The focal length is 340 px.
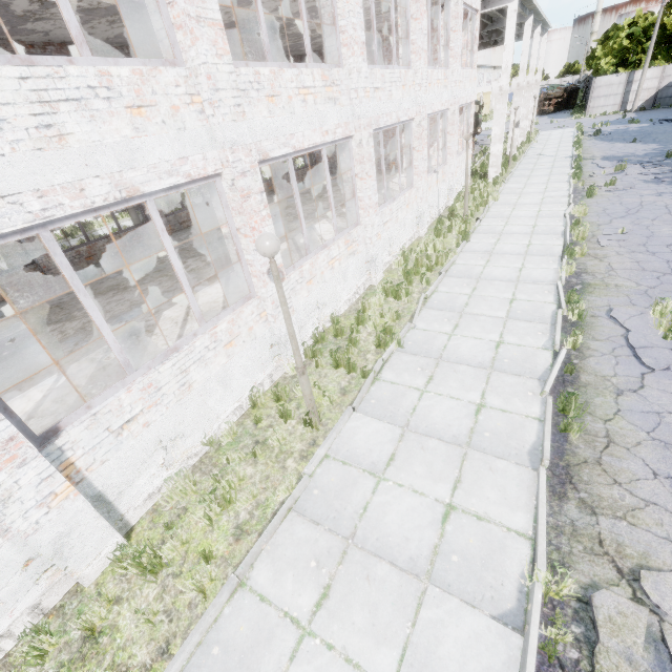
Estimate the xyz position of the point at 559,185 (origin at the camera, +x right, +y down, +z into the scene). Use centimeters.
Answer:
(1109, -749, 1670)

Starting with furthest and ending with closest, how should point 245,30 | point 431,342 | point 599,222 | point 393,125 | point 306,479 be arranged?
1. point 245,30
2. point 599,222
3. point 393,125
4. point 431,342
5. point 306,479

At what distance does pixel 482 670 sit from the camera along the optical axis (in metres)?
3.16

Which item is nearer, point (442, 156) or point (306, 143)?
point (306, 143)

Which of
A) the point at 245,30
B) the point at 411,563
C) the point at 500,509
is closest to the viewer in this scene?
the point at 411,563

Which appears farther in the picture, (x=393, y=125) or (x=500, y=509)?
(x=393, y=125)

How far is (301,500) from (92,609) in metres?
2.67

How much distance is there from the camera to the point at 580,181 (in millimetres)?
16859

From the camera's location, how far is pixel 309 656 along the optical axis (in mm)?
3459

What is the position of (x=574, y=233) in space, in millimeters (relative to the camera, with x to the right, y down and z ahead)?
(7787, -3337, 10953)

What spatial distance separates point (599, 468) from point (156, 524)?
6322 mm

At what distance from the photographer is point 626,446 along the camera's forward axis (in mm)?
4832

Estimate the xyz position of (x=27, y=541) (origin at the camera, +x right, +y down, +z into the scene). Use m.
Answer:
(-3.39, 2.26, 3.70)

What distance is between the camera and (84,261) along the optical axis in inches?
500

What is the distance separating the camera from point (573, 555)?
3.84m

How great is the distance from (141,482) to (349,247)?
6910mm

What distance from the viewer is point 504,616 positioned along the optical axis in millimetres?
3486

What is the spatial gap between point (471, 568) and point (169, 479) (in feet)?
14.0

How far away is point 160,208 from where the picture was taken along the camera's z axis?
575 inches

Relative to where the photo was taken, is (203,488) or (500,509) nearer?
(500,509)

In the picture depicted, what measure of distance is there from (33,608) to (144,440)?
6.97 feet

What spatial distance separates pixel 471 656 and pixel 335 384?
4.40m

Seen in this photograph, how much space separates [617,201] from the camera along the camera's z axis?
1356 centimetres
